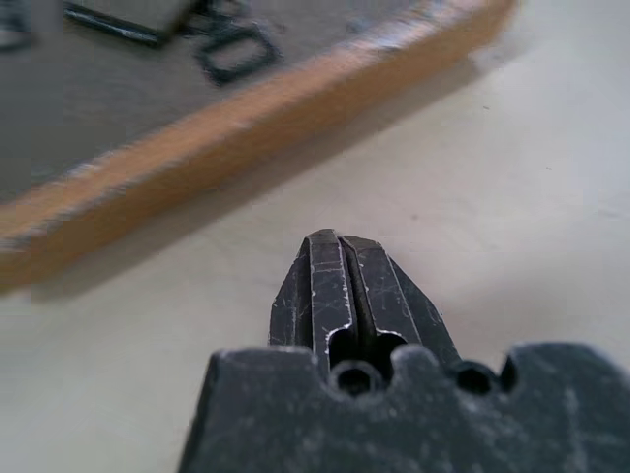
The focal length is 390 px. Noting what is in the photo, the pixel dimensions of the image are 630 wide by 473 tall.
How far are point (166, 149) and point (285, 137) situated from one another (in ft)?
0.12

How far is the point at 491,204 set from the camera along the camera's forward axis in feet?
0.39

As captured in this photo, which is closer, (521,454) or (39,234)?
(521,454)

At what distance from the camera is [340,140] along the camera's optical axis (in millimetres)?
127

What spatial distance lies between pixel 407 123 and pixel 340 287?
0.256 ft

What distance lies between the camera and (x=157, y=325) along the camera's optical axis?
0.11 meters

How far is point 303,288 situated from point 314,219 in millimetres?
46

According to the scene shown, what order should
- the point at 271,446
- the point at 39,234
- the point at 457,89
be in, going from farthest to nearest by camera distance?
the point at 457,89
the point at 39,234
the point at 271,446

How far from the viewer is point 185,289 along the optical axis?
111 millimetres

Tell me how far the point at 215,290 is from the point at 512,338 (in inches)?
3.23

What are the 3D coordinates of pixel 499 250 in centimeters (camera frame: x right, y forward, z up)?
(5.5, 11.3, -0.4)

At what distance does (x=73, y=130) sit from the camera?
0.355ft

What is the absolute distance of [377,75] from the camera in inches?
4.55

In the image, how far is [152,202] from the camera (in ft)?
0.36

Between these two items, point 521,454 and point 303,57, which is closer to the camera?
point 521,454

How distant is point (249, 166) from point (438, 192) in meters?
0.06

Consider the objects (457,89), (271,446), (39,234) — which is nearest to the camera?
(271,446)

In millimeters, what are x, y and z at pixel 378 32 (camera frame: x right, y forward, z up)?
(20, 113, 59)

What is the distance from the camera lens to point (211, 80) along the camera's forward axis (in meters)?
0.12

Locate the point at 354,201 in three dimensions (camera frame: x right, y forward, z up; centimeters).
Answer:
(1.3, 12.0, 1.0)

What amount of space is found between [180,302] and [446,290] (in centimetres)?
7.5

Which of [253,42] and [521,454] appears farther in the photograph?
[253,42]

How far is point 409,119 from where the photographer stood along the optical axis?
0.425ft
